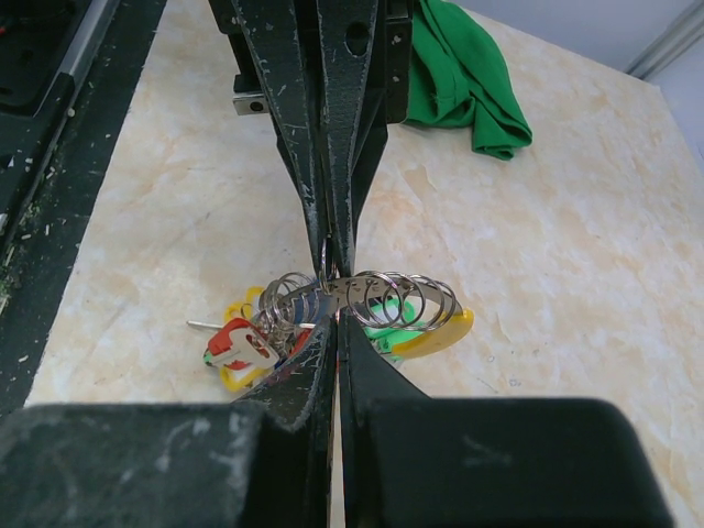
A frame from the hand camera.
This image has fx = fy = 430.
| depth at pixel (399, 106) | 7.5 in |
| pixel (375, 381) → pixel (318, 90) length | 4.1 in |
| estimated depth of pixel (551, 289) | 15.3 in |
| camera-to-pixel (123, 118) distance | 13.2 in |
